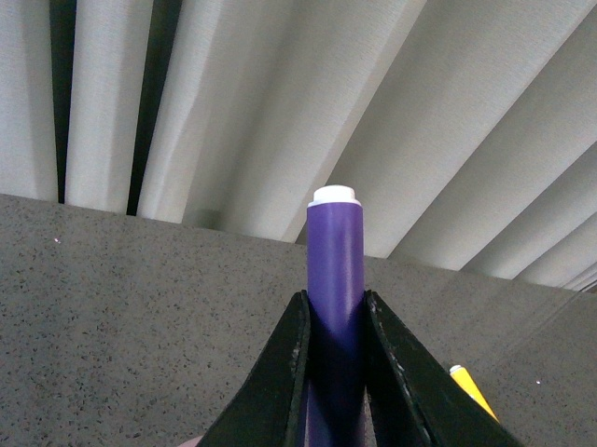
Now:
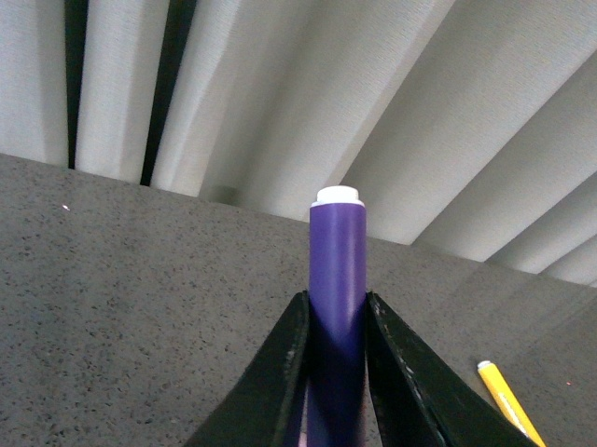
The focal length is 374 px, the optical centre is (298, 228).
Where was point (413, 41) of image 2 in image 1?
[369, 77]
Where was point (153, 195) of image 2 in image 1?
[139, 223]
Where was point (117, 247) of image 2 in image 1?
[105, 275]
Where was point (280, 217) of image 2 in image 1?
[259, 238]
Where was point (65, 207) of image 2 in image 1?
[56, 240]
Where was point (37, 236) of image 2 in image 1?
[31, 268]
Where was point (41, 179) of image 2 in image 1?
[33, 214]
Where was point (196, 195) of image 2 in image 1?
[179, 221]
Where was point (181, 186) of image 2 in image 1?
[165, 213]
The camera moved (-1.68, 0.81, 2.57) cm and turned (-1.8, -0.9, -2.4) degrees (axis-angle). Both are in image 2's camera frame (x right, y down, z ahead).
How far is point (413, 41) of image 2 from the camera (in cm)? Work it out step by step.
Same point in image 1: (369, 77)
Lens distortion: small
Without the rotation = (369, 77) rotated by (1.8, 0.9, 2.4) degrees = (383, 66)
Disparity in x = 383 − 413 = -30 px
Pixels from centre = 383 − 298 = 85 px
Depth = (focal length × move right − pixels from centre × move ahead) ÷ disparity = (374 × (-1.68) − 85 × 2.57) ÷ (-30) = (-628.32 − 218.45) ÷ (-30) = -846.77 ÷ (-30) = 28.2 cm
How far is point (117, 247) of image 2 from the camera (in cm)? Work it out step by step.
Same point in image 1: (105, 275)
Lens distortion: small
Without the rotation = (105, 275) rotated by (1.8, 0.9, 2.4) degrees = (111, 255)
Disparity in y = 255 − 247 = 8 px, too small to triangulate
Depth by eye ≈ 27.6 cm
